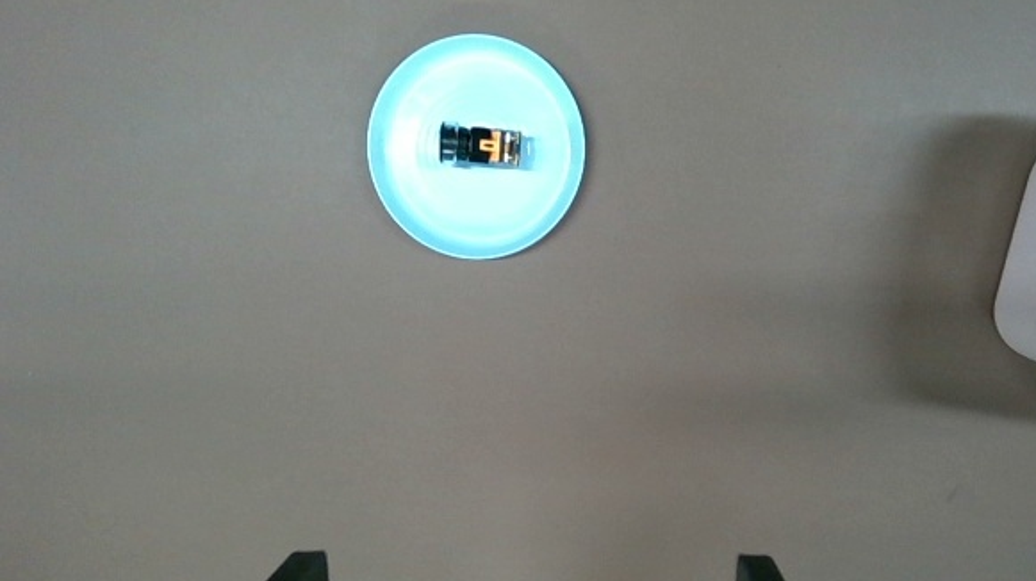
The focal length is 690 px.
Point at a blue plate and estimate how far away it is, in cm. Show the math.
Position in the image: (469, 212)
Opposite edges: (476, 34), (476, 257)
Span in the image = 257 - 34 = 223 px
Physical span ≈ 18.5 cm
Distance = focal length * physical span / span in the image = 690 * 18.5 / 223 = 57.2 cm
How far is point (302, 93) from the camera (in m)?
0.595
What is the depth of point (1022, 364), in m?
0.620
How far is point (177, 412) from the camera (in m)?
0.652
